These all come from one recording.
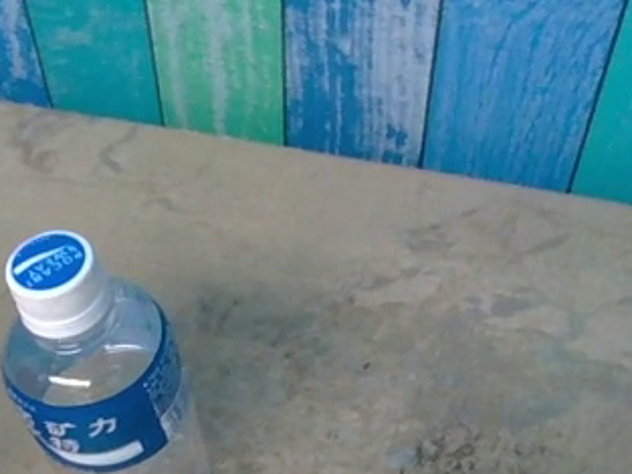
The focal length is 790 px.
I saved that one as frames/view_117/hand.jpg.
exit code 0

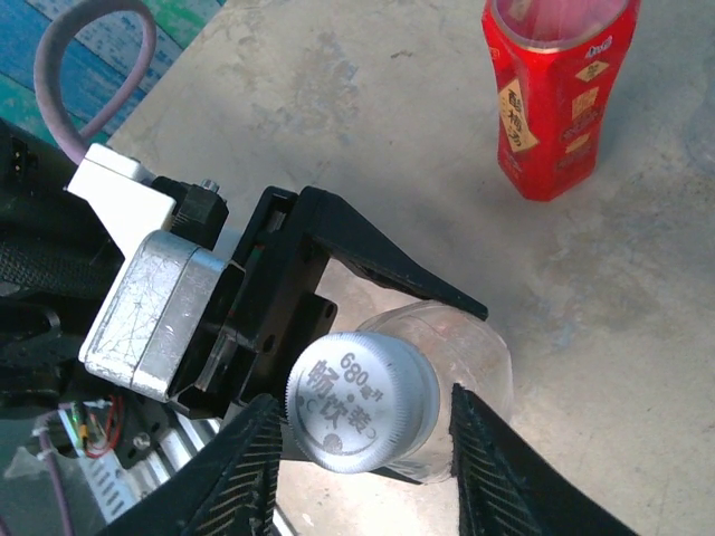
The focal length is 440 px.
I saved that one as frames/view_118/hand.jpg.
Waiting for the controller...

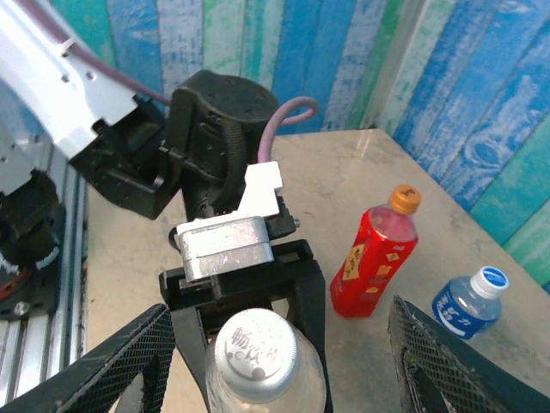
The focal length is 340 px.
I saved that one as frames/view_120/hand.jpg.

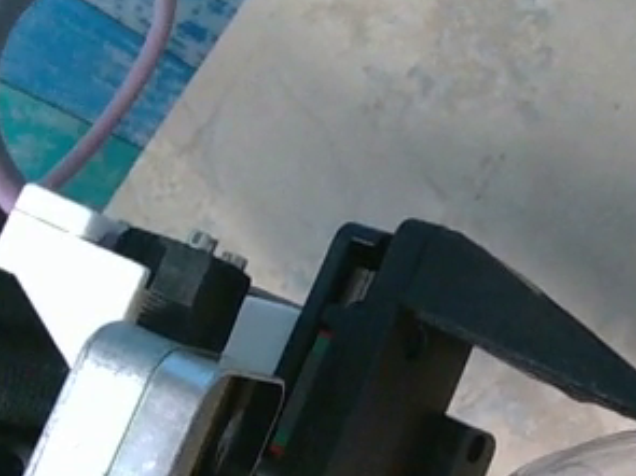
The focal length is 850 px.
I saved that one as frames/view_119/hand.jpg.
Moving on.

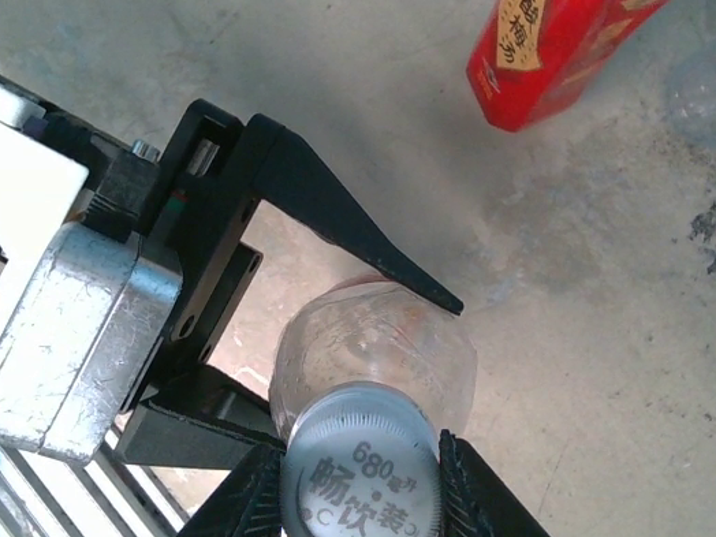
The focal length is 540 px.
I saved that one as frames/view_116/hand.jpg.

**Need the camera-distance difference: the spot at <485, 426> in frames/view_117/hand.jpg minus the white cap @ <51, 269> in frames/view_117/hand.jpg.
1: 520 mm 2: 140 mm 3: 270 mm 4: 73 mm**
2

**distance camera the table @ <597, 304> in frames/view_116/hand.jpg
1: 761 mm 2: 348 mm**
2

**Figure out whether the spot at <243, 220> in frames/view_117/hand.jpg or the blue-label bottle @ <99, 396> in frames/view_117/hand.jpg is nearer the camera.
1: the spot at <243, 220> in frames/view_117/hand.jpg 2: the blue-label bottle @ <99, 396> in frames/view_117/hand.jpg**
2

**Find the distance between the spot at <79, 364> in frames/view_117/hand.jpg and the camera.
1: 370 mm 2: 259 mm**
2

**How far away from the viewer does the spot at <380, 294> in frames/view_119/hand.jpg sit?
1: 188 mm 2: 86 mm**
1

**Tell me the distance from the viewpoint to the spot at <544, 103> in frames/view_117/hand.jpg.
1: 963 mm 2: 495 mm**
2

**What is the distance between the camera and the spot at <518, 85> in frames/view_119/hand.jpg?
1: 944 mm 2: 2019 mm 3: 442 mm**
3

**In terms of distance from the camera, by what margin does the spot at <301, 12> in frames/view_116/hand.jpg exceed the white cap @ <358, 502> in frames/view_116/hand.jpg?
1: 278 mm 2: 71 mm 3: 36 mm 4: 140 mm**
1

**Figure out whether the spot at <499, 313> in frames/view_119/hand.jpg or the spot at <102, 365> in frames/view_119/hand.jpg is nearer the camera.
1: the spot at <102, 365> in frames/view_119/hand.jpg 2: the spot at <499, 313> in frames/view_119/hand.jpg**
1

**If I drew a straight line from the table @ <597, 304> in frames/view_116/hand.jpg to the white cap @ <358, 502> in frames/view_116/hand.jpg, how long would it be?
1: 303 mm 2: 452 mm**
1

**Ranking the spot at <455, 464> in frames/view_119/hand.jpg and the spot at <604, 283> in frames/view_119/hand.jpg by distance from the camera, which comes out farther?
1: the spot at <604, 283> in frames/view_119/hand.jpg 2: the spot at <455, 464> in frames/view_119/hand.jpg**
1

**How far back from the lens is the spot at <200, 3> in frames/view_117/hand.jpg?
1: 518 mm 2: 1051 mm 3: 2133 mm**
1

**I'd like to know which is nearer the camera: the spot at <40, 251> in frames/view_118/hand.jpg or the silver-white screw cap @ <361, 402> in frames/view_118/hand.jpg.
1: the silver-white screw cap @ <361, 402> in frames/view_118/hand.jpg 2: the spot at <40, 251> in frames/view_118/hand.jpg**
1

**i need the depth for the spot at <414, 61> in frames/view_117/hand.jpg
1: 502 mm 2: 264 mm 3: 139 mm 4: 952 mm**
1

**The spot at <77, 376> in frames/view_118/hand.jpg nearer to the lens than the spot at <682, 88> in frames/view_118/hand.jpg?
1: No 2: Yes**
1

